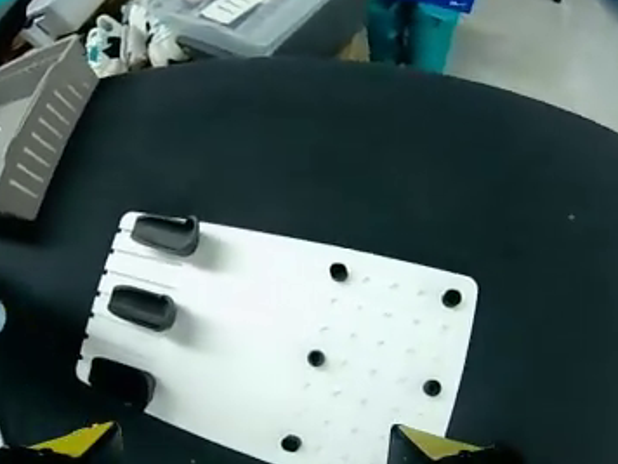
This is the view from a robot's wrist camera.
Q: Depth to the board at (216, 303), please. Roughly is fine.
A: roughly 10 inches
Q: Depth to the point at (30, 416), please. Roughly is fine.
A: roughly 10 inches
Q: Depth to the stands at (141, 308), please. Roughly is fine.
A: roughly 9 inches
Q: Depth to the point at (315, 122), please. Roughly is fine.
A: roughly 12 inches
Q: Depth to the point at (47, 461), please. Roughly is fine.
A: roughly 2 inches
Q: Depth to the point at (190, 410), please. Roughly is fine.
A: roughly 9 inches
